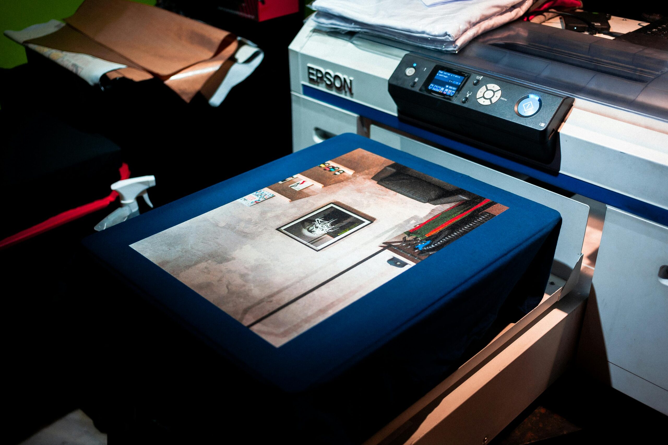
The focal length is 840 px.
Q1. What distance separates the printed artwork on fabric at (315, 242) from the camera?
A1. 1.07 metres from the camera.

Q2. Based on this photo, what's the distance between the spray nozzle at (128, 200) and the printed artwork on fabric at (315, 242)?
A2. 0.41 metres or so.

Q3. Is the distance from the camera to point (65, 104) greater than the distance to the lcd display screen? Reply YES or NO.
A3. YES

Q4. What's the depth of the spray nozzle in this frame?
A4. About 1.35 metres from the camera.

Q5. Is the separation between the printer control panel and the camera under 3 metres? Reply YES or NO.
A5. YES

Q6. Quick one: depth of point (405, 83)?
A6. Close to 1.26 metres.

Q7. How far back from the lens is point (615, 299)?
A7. 1.20 metres.

